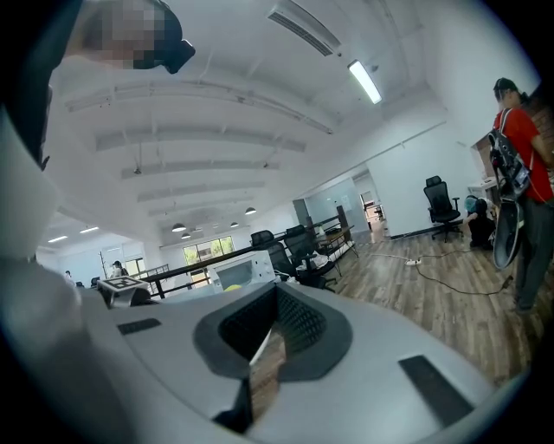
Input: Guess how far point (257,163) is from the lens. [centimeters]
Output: 469.7 cm
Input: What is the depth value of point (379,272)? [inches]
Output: 64.9 in
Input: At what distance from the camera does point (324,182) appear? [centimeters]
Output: 404.5 cm
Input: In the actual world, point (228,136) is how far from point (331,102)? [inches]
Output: 99.2 in
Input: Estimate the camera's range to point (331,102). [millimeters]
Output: 2250 mm
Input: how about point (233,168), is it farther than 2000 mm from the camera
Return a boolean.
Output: true
